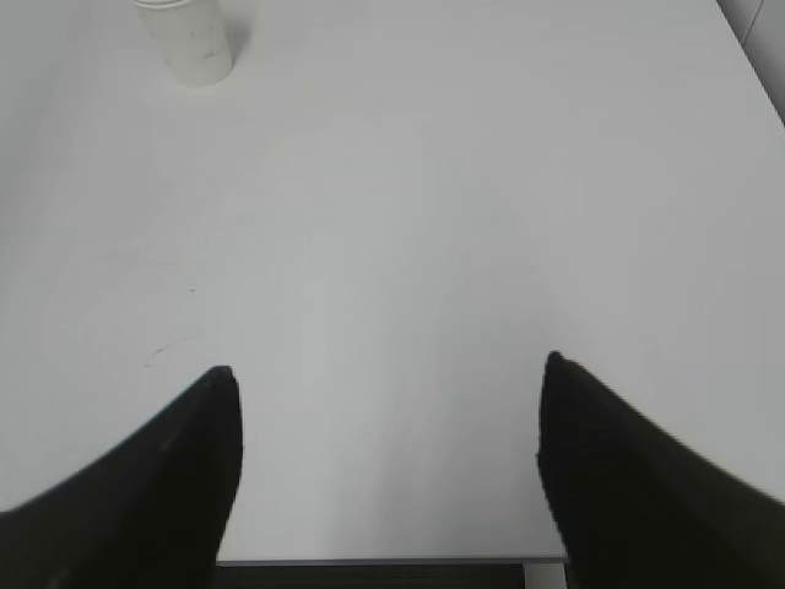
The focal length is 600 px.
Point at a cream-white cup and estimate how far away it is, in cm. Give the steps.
Position in the image: (187, 27)
Opposite edges: (157, 46), (224, 29)
Apparent span = sqrt((224 - 157)**2 + (46 - 29)**2) = 69 px
True span ~ 5.4 cm
Distance = focal length * true span / apparent span = 600 * 5.4 / 69 = 47.0 cm
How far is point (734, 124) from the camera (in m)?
0.464
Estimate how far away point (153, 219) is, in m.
0.438
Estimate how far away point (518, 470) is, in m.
0.323
